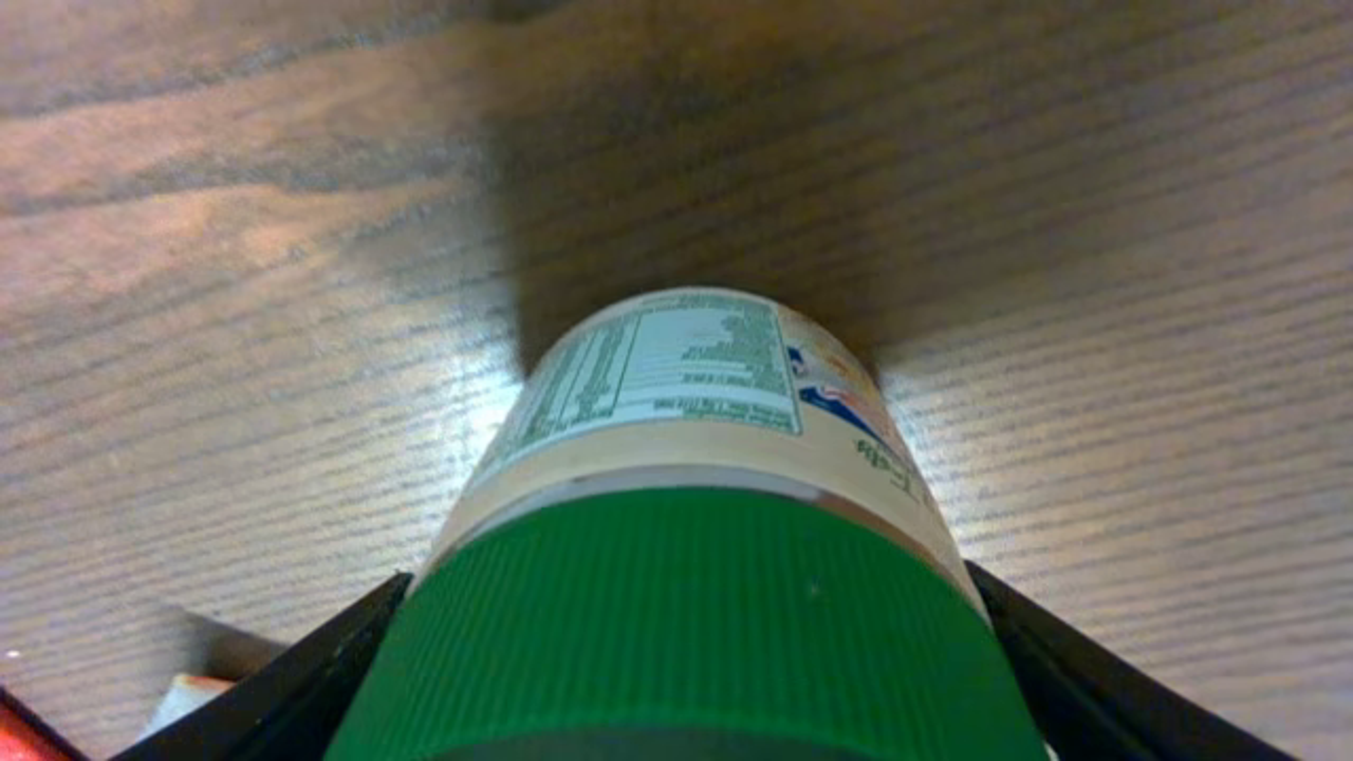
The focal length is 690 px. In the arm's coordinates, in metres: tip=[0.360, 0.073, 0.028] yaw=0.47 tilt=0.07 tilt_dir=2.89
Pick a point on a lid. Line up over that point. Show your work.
Lid: pixel (664, 620)
Spot straight below the gripper: (682, 482)
Gap right in the picture: about 0.002 m
Gap up in the picture: about 0.030 m (measured parallel to the ground, though from here the point appears below the landing spot)
Picture right, in the arm's axes = (cos(yaw), sin(yaw)) = (cos(0.47), sin(0.47)) = (0.892, 0.453)
Picture up, in the arm's axes = (-sin(yaw), cos(yaw)) = (-0.453, 0.892)
Move = gap right * picture right + gap up * picture up = 0.002 * (0.892, 0.453) + 0.030 * (-0.453, 0.892) = (-0.012, 0.028) m
Goal = tip + move = (0.360, 0.073) + (-0.012, 0.028) = (0.348, 0.101) m
Distance to move = sqrt((-0.012)^2 + 0.028^2) = 0.030 m
Lined up to begin with (within 0.02 m)? 0.030 >= 0.02, so no
